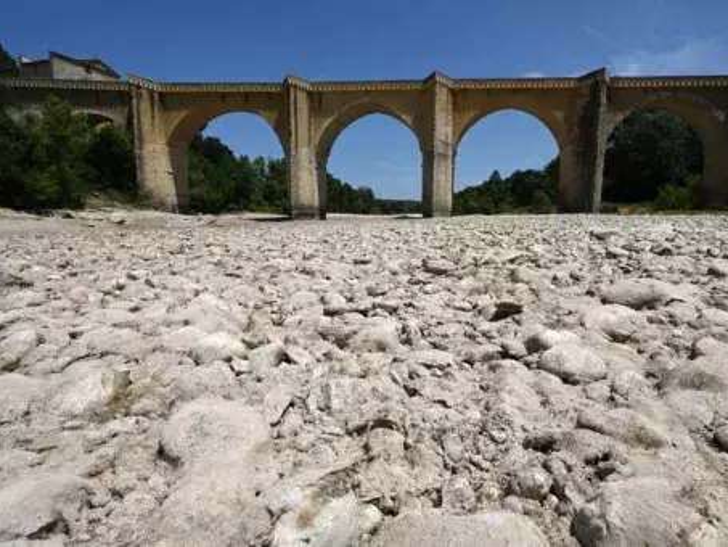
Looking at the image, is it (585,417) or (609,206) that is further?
(609,206)

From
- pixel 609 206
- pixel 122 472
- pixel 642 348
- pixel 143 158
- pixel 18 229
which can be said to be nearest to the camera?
pixel 122 472

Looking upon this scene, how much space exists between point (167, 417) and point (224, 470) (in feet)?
1.39

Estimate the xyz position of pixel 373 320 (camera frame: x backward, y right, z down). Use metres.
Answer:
(-2.22, 0.06, 0.25)

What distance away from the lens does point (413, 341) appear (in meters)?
2.00

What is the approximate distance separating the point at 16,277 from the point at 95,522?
2869 millimetres

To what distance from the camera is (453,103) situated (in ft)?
52.1

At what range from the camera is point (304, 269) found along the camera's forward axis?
3.53 m

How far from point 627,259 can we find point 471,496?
278 centimetres

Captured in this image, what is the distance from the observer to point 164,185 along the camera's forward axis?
729 inches

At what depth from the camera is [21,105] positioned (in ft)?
60.6

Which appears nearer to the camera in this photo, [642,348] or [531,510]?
[531,510]

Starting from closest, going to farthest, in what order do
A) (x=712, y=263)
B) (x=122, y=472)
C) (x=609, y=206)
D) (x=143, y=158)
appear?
(x=122, y=472)
(x=712, y=263)
(x=143, y=158)
(x=609, y=206)

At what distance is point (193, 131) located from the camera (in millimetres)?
18461

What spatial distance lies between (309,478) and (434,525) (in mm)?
365

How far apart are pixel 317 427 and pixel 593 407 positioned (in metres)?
0.96

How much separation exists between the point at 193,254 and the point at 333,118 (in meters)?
13.4

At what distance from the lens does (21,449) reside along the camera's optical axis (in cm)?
137

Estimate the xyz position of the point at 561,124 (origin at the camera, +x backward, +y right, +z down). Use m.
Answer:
(-15.09, 7.59, -5.69)

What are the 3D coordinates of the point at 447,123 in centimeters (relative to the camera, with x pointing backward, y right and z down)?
(-1554, 324, -575)

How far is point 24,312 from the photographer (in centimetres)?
251

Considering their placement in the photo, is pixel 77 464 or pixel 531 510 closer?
pixel 531 510

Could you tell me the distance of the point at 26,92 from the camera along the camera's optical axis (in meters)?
18.5
